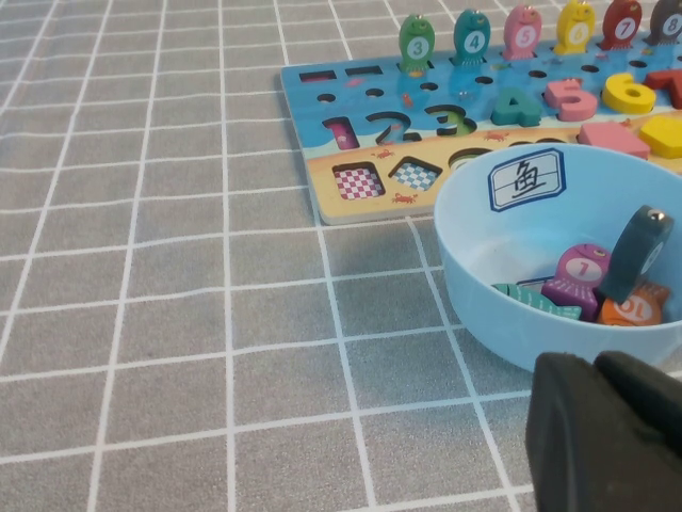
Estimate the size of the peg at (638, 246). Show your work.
True span ≈ 4.0 cm
Edge pixels: (611, 297), (658, 210)
Span in pixels = sqrt((658 - 611)^2 + (297 - 210)^2) = 99 px
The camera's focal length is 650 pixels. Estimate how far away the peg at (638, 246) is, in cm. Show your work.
Distance = focal length * true span / span in pixels = 650 * 4.0 / 99 = 26.3 cm
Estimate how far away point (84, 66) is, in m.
0.481
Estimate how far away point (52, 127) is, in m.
0.414
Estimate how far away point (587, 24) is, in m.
0.459
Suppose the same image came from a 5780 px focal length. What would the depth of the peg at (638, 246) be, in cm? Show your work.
Distance = focal length * true span / span in pixels = 5780 * 4.0 / 99 = 233.5 cm
